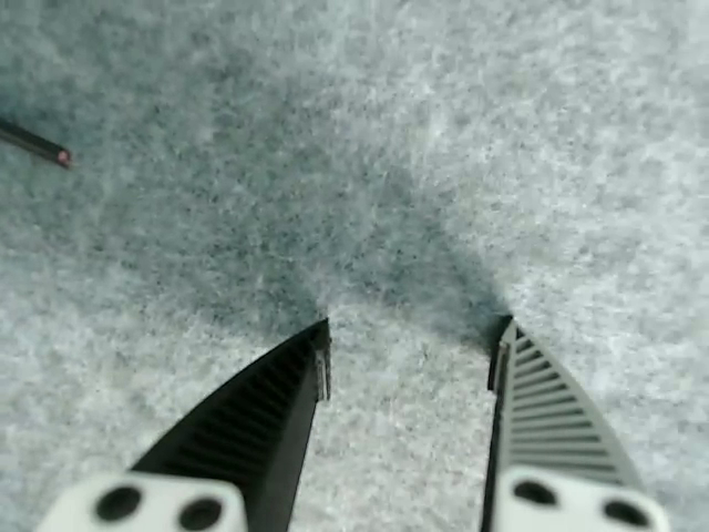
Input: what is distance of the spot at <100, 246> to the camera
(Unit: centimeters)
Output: ~11.4 centimeters.
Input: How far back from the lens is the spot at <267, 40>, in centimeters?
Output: ~9.8 centimeters.
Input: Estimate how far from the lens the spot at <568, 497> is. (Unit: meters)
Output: ~0.070 meters.
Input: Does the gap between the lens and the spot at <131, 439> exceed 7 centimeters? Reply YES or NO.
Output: YES.
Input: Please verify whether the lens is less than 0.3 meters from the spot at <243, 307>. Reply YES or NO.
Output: YES.
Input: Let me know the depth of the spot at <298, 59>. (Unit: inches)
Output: ~3.9 inches.
